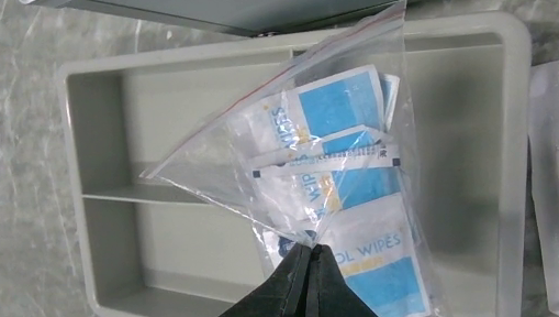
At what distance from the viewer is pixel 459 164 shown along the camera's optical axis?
0.19 metres

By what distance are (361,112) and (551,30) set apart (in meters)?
0.09

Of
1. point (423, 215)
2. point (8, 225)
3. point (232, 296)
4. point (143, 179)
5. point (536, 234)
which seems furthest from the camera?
point (8, 225)

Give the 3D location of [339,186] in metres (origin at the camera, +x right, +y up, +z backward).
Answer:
(0.020, -0.009, -0.151)

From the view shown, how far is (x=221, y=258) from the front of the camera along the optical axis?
10.72 inches

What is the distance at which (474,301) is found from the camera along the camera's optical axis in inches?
7.74

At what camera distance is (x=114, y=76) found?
292 millimetres

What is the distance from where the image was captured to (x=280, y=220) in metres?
0.15

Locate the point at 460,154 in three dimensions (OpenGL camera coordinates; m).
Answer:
(0.076, 0.002, -0.193)

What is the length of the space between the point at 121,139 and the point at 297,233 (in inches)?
6.97

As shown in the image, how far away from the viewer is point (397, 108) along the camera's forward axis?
0.15m

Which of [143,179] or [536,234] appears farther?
[143,179]

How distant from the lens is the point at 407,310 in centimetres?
16.3

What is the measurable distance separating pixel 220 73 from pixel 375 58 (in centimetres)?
12.3

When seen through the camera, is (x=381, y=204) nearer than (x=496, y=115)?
Yes

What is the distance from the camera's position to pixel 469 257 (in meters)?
0.20

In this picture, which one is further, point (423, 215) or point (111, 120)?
point (111, 120)

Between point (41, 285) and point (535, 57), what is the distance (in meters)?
0.37

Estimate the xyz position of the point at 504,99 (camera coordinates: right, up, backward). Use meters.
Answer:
(0.074, 0.020, -0.152)

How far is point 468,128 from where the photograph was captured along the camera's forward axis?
7.50 inches

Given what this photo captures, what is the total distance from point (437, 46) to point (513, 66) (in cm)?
4.6

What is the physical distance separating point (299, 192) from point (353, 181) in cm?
1.8

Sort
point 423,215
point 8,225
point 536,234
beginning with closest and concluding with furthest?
1. point 536,234
2. point 423,215
3. point 8,225
